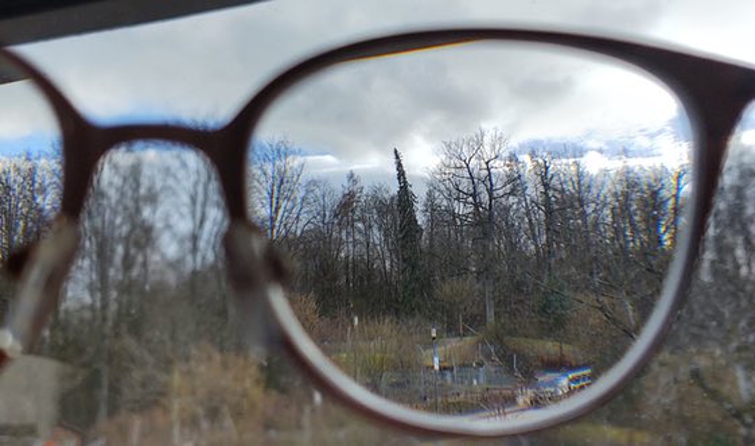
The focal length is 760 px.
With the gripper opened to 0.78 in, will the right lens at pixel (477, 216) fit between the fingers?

no

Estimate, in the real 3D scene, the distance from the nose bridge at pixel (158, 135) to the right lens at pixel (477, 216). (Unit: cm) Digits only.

3.8

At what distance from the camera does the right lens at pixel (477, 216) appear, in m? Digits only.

0.093

